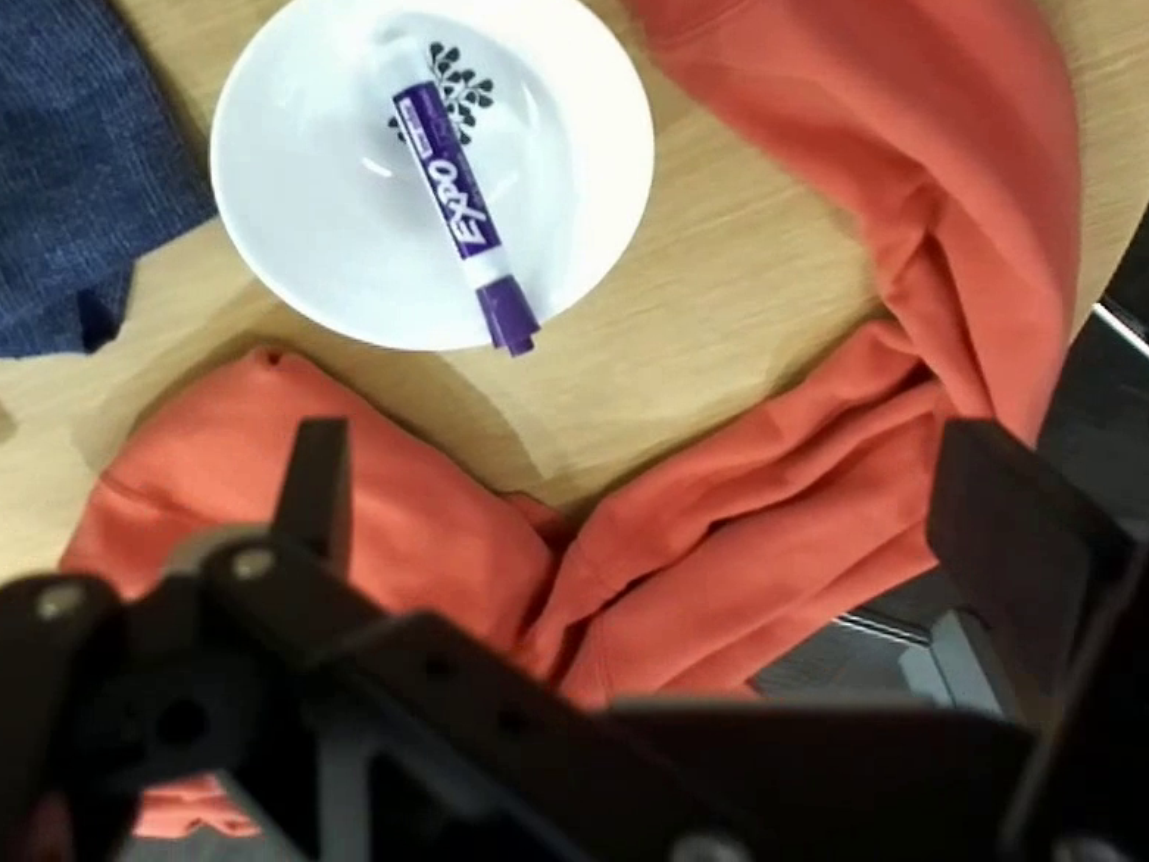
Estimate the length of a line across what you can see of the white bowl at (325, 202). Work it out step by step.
True size ≈ 14.8 cm
Edges: (211, 152), (652, 152)
Size in the image = 652 - 211 = 441 px
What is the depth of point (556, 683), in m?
0.582
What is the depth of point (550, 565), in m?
0.563
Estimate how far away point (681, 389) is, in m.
0.500
